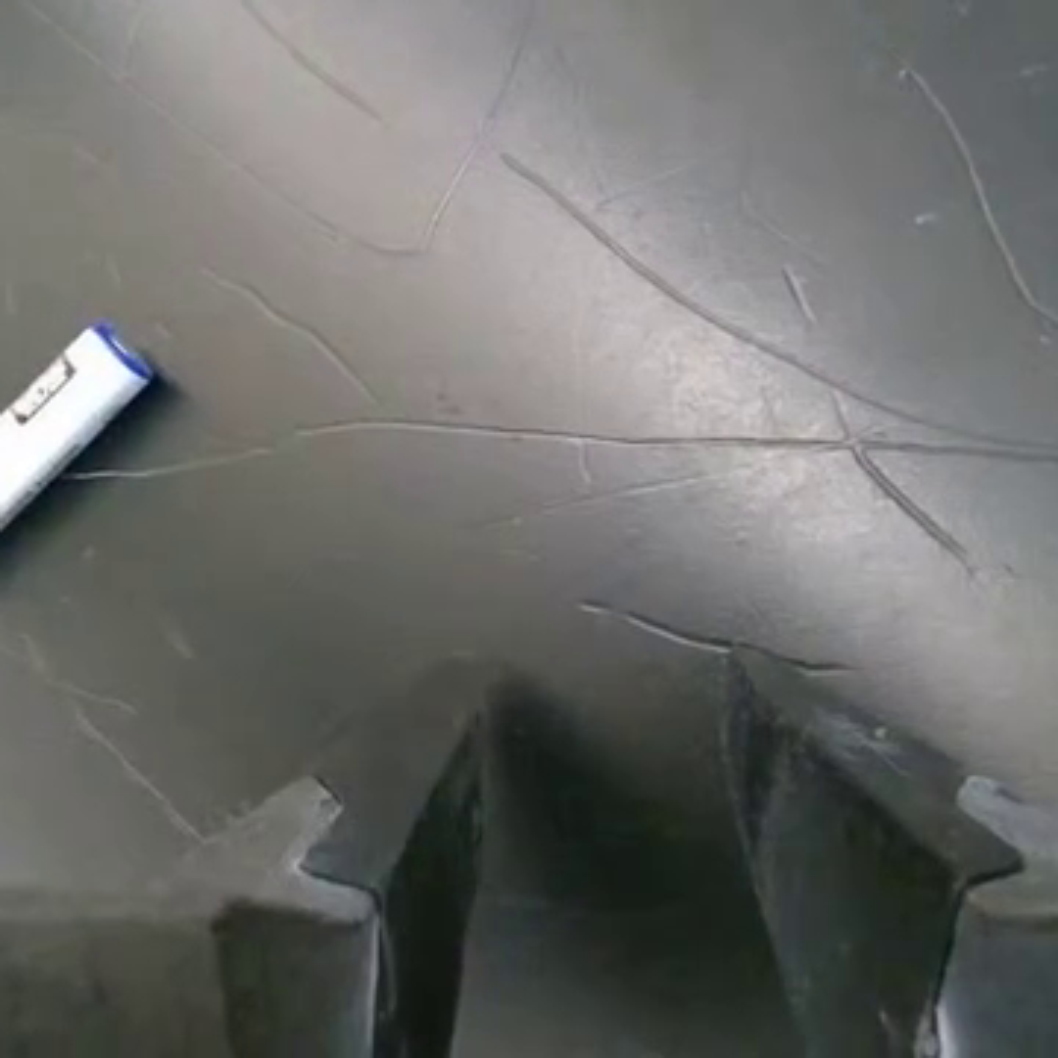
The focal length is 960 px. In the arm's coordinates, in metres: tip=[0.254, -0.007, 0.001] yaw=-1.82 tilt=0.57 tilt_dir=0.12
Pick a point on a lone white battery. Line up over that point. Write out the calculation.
Lone white battery: at (13, 456)
Spot straight below the gripper: (608, 698)
Offset right in the picture ~ -0.076 m
Offset up in the picture ~ 0.031 m
Picture right, in the arm's axes = (cos(yaw), sin(yaw)) = (cos(-1.82), sin(-1.82)) = (-0.247, -0.969)
Picture up, in the arm's axes = (-sin(yaw), cos(yaw)) = (0.969, -0.247)
Move = offset right * picture right + offset up * picture up = -0.076 * (-0.247, -0.969) + 0.031 * (0.969, -0.247) = (0.049, 0.066) m
Target = tip + move = (0.254, -0.007) + (0.049, 0.066) = (0.303, 0.059) m
Distance to move = sqrt(0.049**2 + 0.066**2) = 0.082 m
Lined up already (within 0.02 m)? 0.082 >= 0.02, so no
